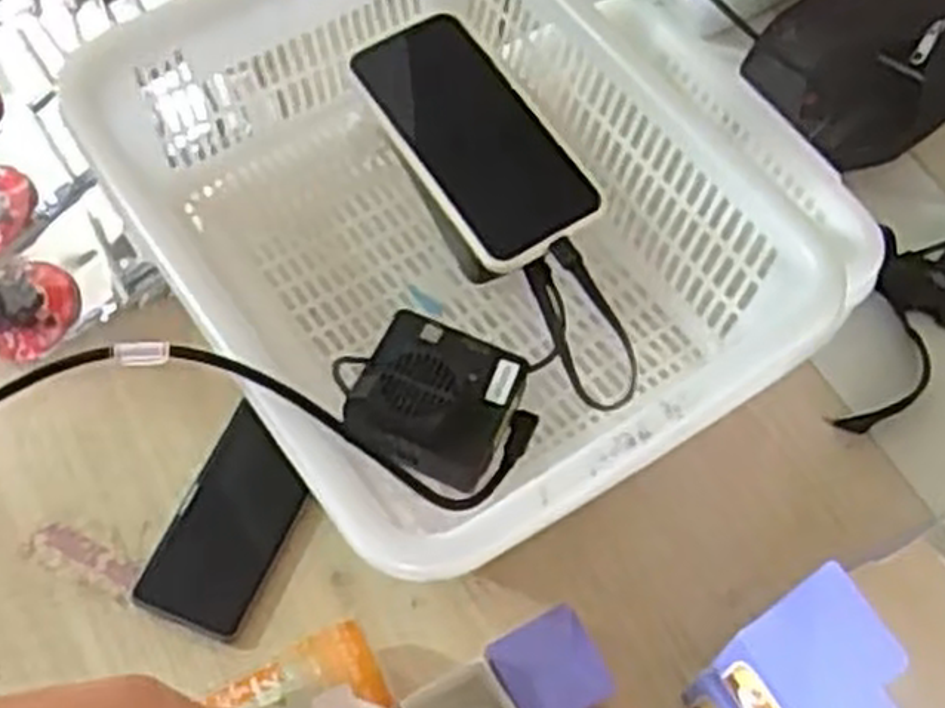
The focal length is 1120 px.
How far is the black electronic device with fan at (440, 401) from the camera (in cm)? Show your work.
Endpoints: (360, 363), (525, 446)
True size ≈ 9.4 cm
Size in the image = √((525 − 360)² + (446 − 363)²) = 185 px
Distance from the camera = focal length × true size / size in the image = 1120 × 9.4 / 185 = 56.9 cm
